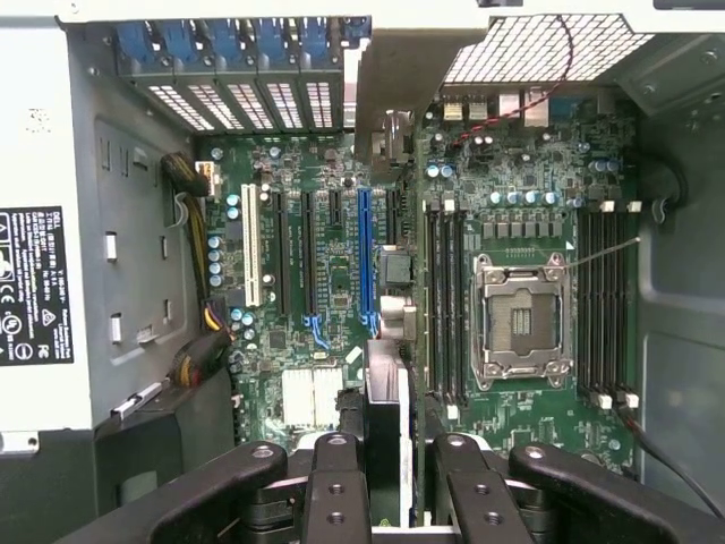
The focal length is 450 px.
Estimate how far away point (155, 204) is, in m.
0.257
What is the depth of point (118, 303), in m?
0.211
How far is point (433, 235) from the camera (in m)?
0.326
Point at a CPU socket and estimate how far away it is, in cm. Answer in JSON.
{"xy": [519, 303], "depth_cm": 33.2}
